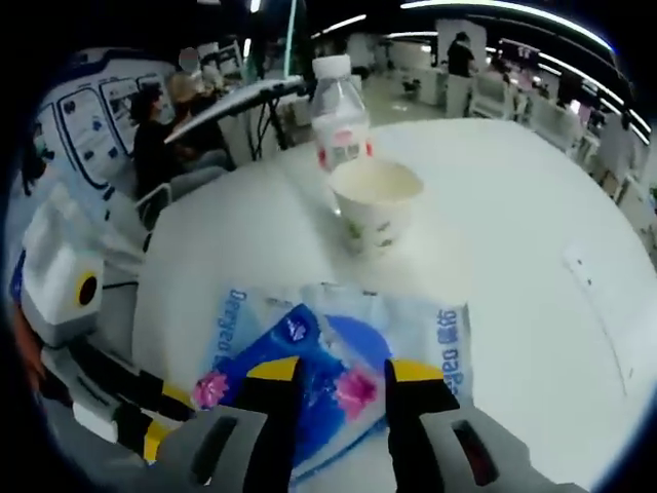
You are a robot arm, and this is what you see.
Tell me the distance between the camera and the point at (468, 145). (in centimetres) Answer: 35.8 centimeters or so.
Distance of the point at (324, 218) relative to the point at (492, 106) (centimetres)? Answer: About 254.0 centimeters, straight-line.
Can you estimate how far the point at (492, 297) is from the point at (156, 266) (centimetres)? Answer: Straight line: 44.1 centimeters.
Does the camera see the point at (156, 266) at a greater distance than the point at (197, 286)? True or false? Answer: True.
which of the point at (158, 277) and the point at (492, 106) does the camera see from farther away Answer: The point at (492, 106) sits farther back.
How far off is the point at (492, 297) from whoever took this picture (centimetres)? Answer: 16.9 centimeters.
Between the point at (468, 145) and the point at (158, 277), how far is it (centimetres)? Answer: ~61.4 centimeters
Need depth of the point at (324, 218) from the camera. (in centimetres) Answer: The camera is 25.7 centimeters from the point at (324, 218).
